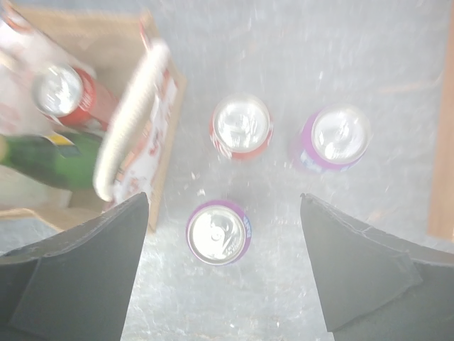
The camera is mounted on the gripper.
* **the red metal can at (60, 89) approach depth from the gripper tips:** 6 inches
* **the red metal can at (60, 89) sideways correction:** Left 6 inches
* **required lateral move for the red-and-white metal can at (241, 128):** Right
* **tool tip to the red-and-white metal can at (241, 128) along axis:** 5 inches
